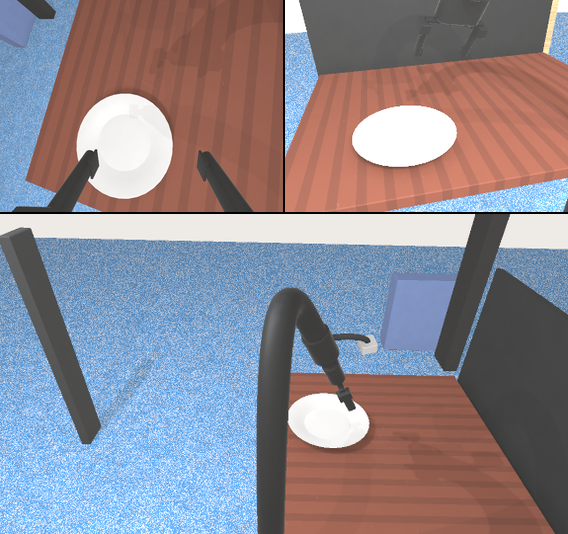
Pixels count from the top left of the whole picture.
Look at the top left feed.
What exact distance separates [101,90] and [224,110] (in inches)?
12.57

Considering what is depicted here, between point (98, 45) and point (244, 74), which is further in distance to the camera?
point (98, 45)

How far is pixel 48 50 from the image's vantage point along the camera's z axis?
1394 millimetres

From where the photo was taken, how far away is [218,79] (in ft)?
1.040

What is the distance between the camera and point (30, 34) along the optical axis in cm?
150.0

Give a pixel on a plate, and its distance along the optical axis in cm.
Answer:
(126,145), 33.4 cm

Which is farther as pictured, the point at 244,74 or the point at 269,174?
the point at 244,74

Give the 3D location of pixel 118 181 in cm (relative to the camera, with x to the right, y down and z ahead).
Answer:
(-5.4, 18.1, 31.4)

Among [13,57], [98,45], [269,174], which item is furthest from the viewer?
[13,57]

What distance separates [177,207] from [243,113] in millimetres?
254

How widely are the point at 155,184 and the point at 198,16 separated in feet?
1.440

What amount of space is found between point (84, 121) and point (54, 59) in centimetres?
134.4

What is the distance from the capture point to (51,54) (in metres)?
1.374

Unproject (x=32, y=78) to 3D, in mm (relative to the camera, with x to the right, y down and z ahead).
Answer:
(-1131, -283, 1371)

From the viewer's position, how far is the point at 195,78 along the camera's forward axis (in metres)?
0.329

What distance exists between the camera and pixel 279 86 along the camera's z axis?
287mm

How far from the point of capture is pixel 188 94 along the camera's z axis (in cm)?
32.6

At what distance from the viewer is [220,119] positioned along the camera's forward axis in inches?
11.86
